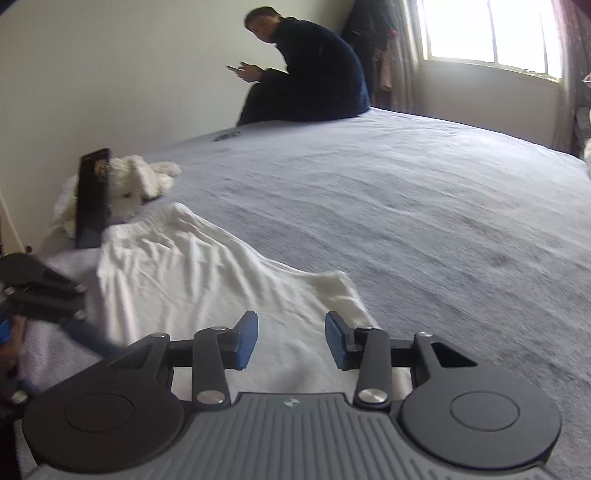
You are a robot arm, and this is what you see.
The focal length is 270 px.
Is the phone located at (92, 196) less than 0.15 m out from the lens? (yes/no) No
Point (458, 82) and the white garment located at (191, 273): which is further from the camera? Point (458, 82)
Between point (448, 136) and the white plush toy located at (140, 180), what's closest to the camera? The white plush toy located at (140, 180)
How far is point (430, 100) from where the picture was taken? Around 203.5 cm
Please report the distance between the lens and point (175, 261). Around 27.5 cm
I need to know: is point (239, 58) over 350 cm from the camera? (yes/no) No
